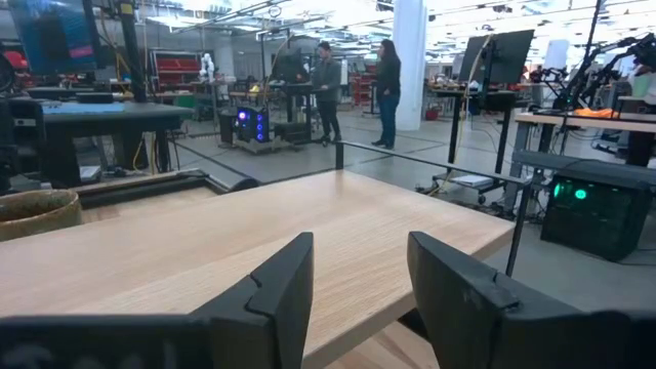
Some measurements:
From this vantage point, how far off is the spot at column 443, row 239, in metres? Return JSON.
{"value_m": 0.22}

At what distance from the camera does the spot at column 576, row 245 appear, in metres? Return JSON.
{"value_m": 2.36}

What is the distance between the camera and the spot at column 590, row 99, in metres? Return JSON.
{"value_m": 2.59}

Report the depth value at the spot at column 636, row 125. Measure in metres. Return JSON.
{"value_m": 2.06}

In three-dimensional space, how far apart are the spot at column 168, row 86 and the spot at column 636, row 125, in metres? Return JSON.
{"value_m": 5.27}

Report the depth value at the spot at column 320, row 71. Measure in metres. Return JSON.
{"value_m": 4.34}

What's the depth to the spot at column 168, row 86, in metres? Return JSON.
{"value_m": 4.90}

